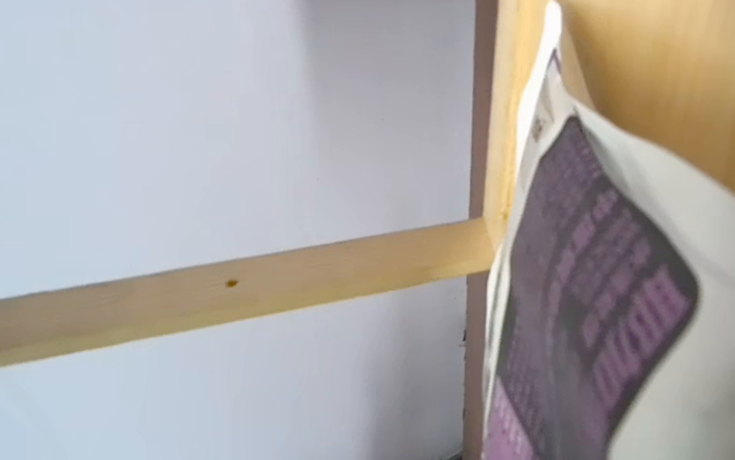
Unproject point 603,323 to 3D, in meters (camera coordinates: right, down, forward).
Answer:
(0.033, 0.013, 0.087)

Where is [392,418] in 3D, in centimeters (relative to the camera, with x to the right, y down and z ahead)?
(3.3, 17.3, 67.9)

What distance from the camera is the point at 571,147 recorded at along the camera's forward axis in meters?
0.107

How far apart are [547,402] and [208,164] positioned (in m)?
0.360

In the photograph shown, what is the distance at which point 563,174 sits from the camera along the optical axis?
0.352 feet

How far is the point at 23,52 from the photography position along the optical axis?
0.366 meters

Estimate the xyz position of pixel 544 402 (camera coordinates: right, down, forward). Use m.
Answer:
(0.028, 0.025, 0.099)

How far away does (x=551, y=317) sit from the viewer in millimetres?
101

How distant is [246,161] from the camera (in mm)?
432

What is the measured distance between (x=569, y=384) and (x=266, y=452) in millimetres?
620

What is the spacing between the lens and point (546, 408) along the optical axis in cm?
9.8

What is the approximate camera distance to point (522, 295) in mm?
114

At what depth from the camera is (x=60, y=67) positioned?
1.230 feet

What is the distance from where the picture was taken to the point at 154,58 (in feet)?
1.234
